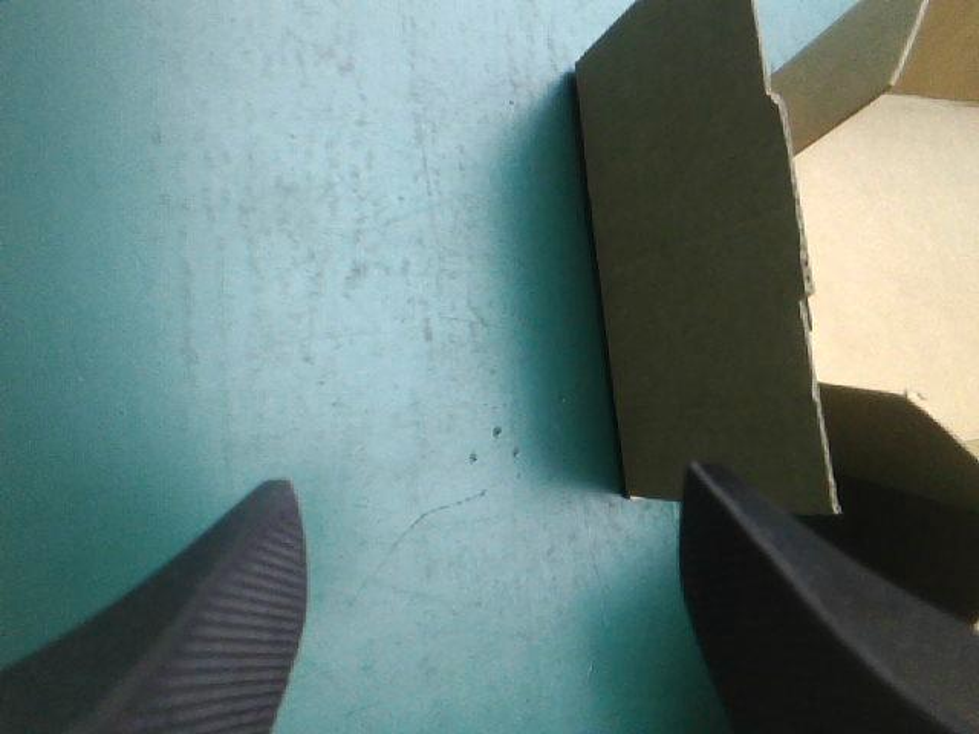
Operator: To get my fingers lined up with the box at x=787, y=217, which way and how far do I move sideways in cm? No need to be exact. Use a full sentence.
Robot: In the left-right direction, the box is displaced from the claw by 8 centimetres right.
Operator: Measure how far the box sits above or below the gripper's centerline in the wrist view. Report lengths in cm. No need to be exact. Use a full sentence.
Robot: In the gripper's frame, the box sits relative to its pointing line, up or down, at 3 centimetres up.
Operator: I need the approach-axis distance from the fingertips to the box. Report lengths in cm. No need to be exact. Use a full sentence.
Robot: Counting only the direction the gripper points, the box is ahead of the jaw tips by 10 centimetres.
